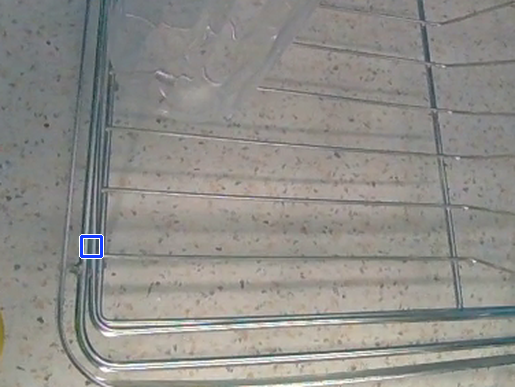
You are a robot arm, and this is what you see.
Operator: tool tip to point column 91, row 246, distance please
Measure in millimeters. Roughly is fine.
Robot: 187 millimetres
